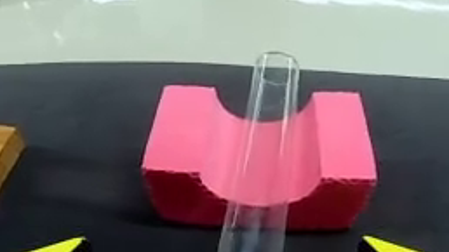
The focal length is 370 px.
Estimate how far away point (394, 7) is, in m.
2.08
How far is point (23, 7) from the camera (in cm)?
221.0
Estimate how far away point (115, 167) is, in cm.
16.6
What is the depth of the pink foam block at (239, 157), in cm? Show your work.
Real span ≈ 7.8 cm
Opposite edges: (145, 153), (373, 163)
Apparent span = √((373 − 145)² + (163 − 153)²) = 228 px
Depth = focal length × real span / apparent span = 370 × 7.8 / 228 = 12.7 cm
